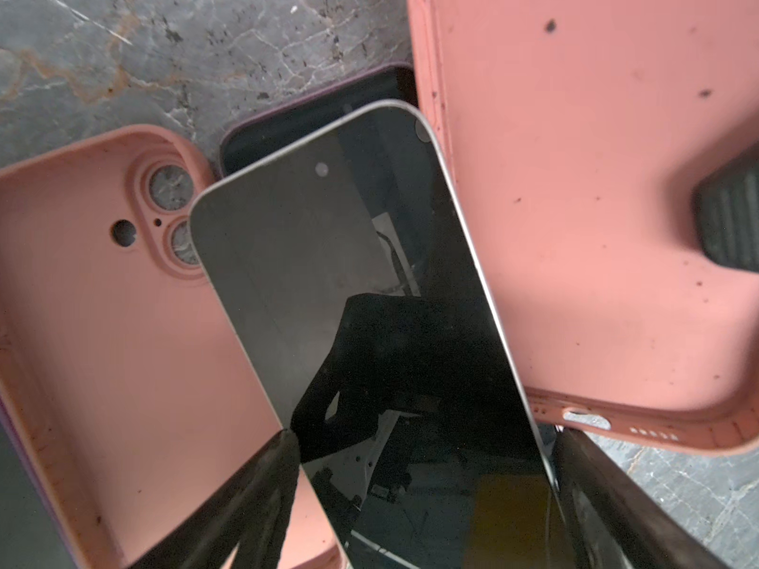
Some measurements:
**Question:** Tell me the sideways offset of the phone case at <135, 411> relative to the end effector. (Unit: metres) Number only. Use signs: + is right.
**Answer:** -0.096

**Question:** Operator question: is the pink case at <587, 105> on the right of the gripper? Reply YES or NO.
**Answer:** YES.

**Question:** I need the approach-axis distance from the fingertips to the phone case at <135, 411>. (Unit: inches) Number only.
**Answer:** 0.5

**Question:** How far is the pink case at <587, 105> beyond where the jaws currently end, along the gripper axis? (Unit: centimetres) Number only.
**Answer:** 0.9

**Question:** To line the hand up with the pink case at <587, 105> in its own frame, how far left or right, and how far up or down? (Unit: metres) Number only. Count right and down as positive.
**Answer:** (0.032, -0.087)

